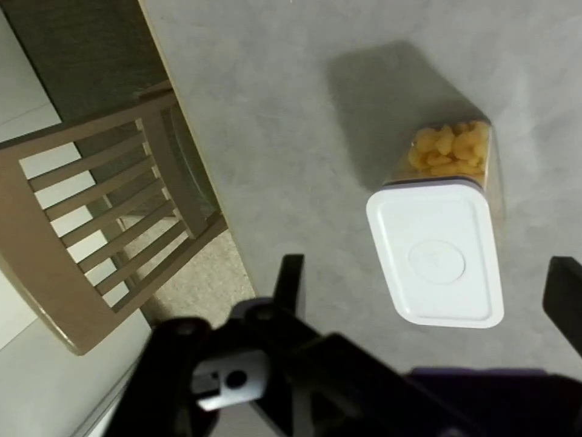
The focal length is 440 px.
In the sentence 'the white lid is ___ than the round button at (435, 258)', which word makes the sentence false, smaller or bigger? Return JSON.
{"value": "smaller"}
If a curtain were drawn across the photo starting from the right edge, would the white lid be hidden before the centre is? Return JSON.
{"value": "yes"}
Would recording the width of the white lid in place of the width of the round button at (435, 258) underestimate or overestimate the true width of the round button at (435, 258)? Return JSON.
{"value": "overestimate"}
